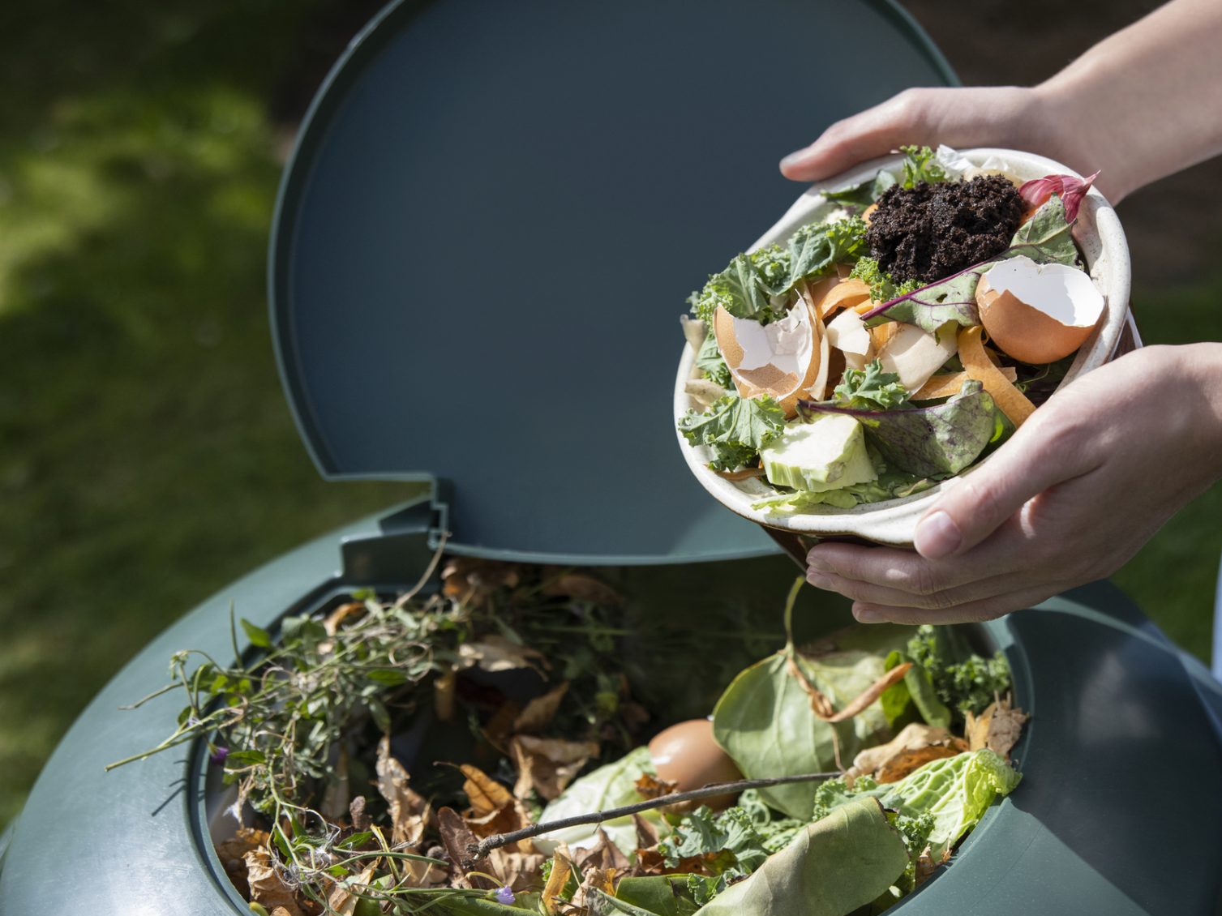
The real width of the eggshell at (1038, 308) is roughly 4.9 cm.
The estimate for the length of the bowl of food scraps at (895, 337) is 19.6 cm.
The depth at the bowl of food scraps at (895, 337) is 68.2 cm.
